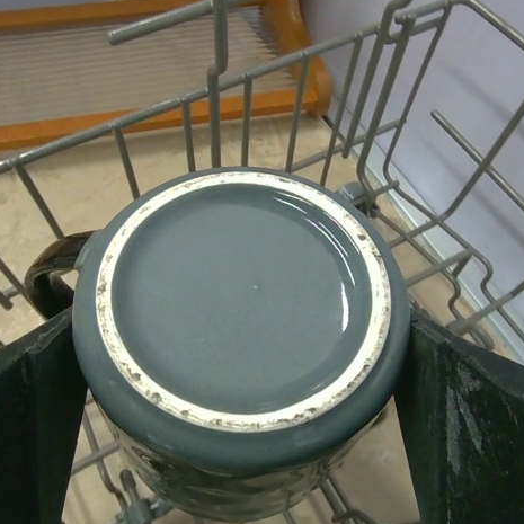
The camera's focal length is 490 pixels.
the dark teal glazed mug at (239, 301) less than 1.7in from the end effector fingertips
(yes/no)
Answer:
yes
